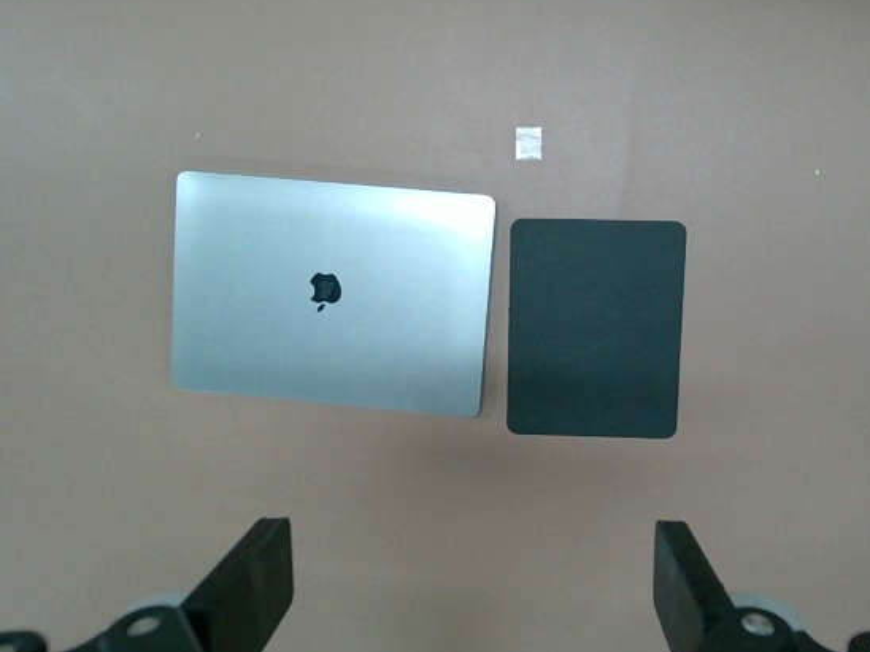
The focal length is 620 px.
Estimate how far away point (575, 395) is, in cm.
59.1
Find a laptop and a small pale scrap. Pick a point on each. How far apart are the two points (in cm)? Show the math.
Laptop: at (323, 291), depth ≈ 58.4 cm
Small pale scrap: at (527, 135), depth ≈ 56.9 cm
Gap across the image ≈ 24.1 cm
Depth gap = 58.4 - 56.9 = 1.5 cm
Straight-line distance = sqrt(gap across the image^2 + depth gap^2) = sqrt(24.1^2 + 1.5^2) = 24.1 cm
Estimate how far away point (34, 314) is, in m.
0.61
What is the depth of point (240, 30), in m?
0.57
